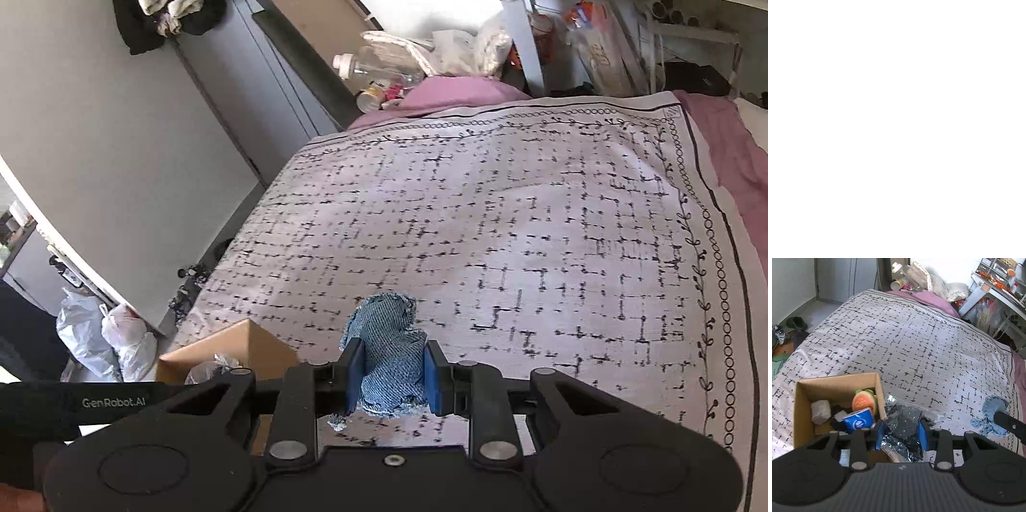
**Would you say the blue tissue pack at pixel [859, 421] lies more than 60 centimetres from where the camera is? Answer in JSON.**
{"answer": false}

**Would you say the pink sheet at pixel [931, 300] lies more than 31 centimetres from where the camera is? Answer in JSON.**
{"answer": true}

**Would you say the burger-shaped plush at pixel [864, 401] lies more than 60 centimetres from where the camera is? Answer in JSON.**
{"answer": false}

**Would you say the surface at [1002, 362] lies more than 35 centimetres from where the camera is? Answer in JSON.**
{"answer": true}

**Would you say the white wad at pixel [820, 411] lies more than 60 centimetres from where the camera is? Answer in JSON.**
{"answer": false}

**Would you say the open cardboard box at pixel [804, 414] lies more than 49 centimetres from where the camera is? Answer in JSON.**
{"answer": false}

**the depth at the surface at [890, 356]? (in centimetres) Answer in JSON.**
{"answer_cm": 39.8}

